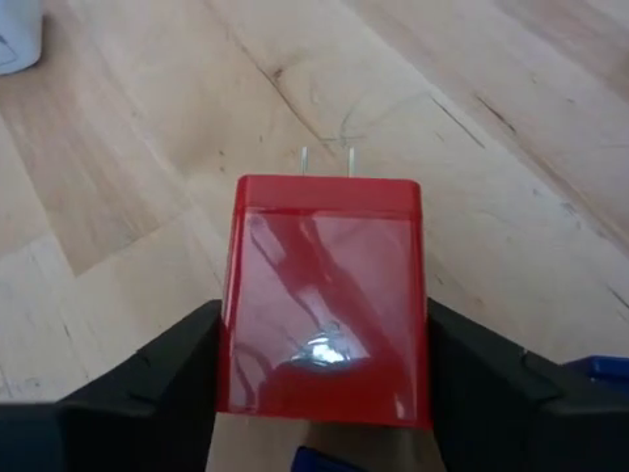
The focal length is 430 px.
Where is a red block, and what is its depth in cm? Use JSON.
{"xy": [325, 315], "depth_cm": 8.8}
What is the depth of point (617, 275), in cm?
11.4
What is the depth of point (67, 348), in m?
0.118
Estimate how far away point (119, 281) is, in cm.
12.5
